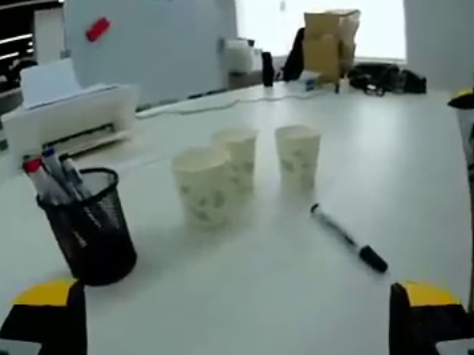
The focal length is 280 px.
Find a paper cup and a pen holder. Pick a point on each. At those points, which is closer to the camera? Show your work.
Paper cup: at (202, 168), depth ≈ 31.2 cm
Pen holder: at (90, 228), depth ≈ 22.5 cm
Compare the depths: 22.5 < 31.2
Closer to the camera: pen holder
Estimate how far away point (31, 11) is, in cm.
403.2
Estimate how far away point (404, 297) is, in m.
0.077
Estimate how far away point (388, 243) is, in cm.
26.7
